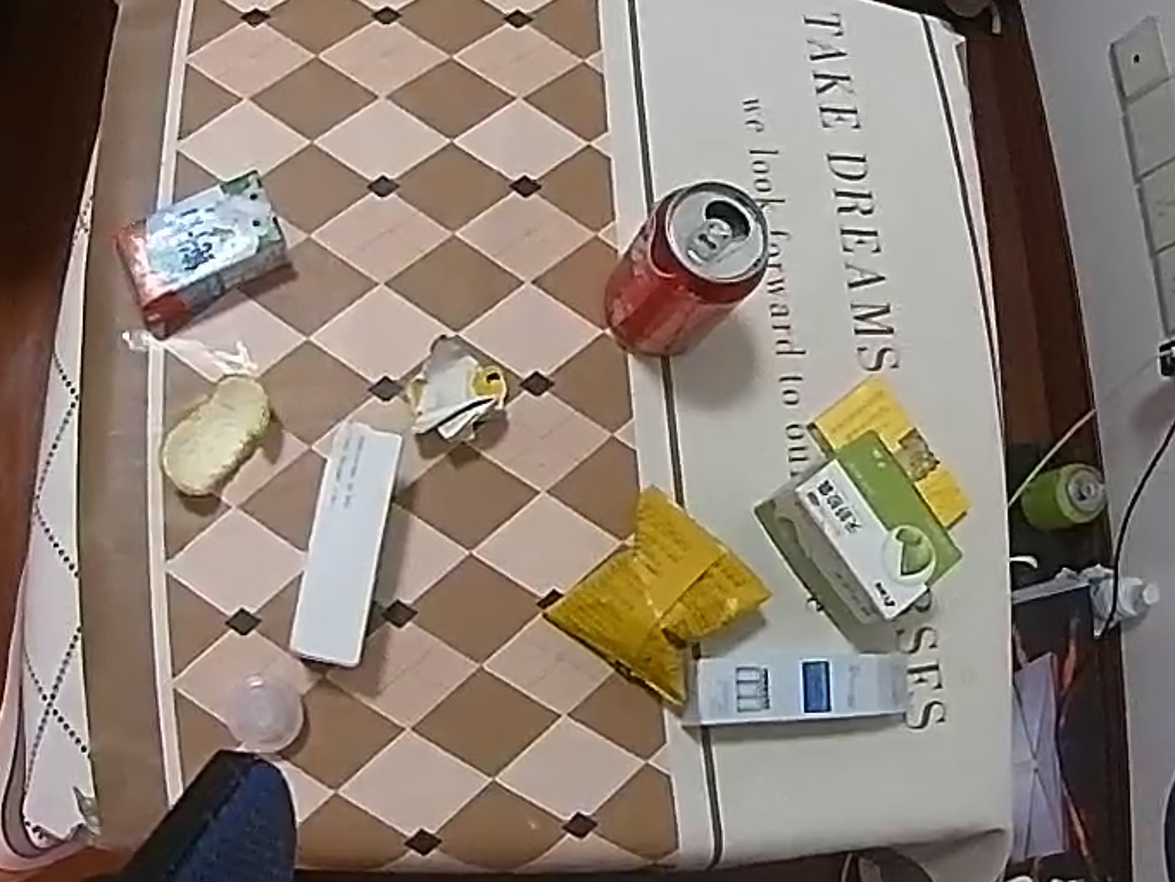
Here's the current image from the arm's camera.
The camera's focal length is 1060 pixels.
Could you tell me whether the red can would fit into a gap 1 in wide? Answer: no
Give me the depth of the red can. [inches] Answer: 19.9 in
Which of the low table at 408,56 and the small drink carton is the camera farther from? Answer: the low table
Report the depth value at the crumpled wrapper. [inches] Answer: 22.0 in
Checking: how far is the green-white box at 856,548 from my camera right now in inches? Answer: 21.6 in
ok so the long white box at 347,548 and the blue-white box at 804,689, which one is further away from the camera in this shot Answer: the blue-white box
